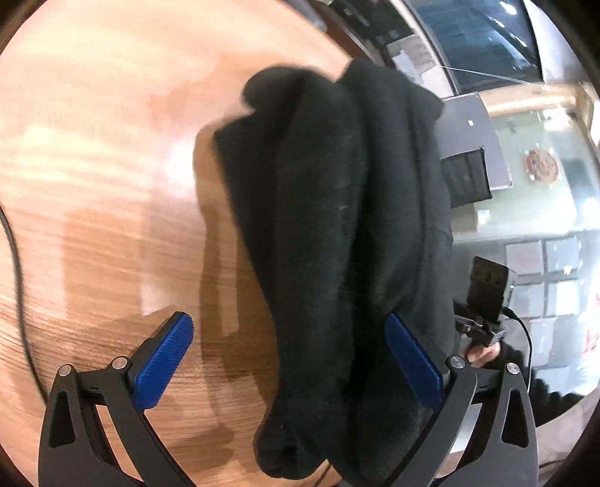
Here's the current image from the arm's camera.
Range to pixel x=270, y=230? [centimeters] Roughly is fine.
14 centimeters
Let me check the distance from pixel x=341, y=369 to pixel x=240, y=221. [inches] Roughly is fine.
4 inches
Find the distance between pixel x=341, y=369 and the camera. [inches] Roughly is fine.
4 inches
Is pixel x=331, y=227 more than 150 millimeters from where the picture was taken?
no
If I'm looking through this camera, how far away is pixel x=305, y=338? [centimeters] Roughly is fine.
10 centimeters
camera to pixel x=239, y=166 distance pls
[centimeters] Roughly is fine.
14 centimeters
